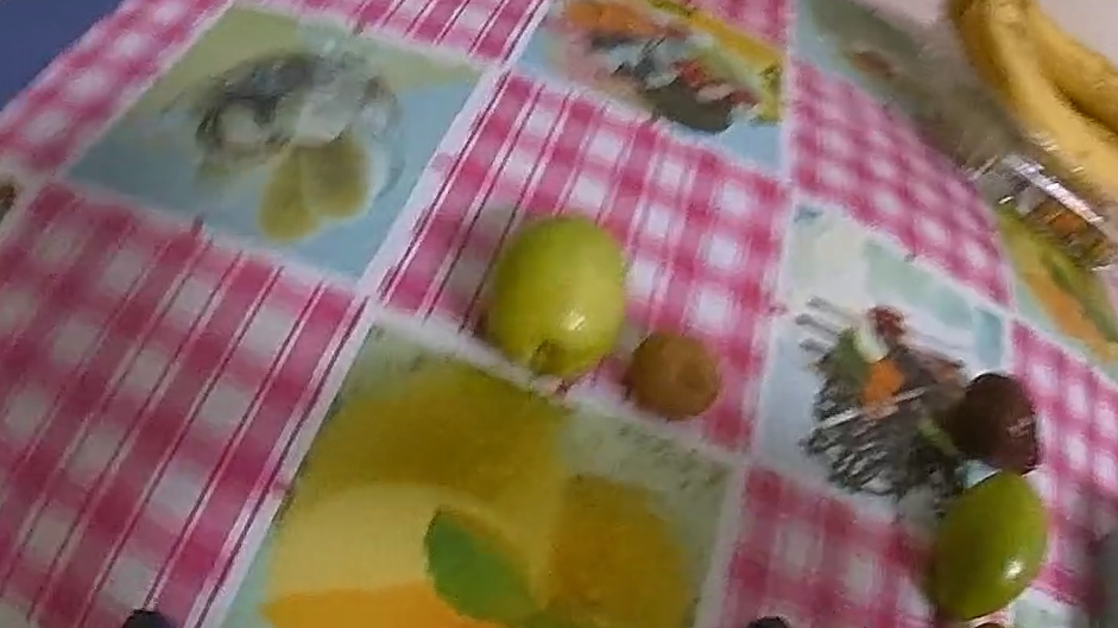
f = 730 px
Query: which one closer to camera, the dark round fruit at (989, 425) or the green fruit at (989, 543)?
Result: green fruit
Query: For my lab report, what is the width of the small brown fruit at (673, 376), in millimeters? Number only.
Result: 27
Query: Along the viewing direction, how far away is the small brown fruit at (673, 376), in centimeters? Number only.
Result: 19.1
